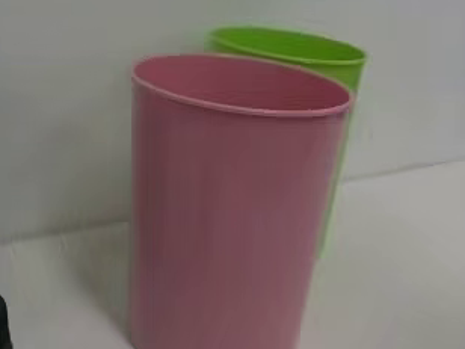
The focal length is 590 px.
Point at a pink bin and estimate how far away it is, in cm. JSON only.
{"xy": [231, 185], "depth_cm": 38.4}
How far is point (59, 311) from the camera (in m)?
0.515
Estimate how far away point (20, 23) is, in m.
0.527
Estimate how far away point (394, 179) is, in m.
0.918
